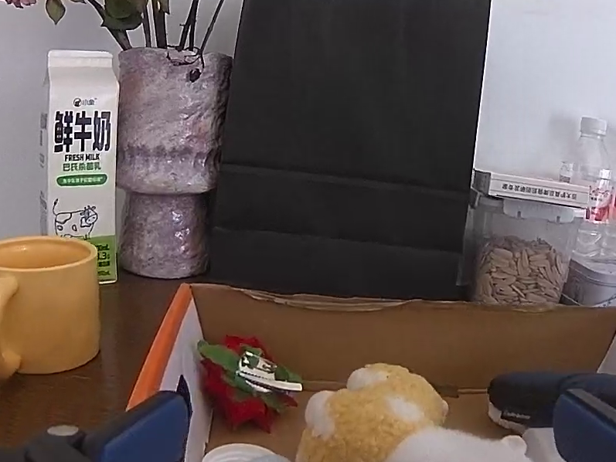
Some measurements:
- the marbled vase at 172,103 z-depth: 21.1 inches
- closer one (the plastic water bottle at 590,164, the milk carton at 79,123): The milk carton
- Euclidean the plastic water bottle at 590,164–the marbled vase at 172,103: 19.0 inches
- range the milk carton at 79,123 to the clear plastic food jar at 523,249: 18.2 inches
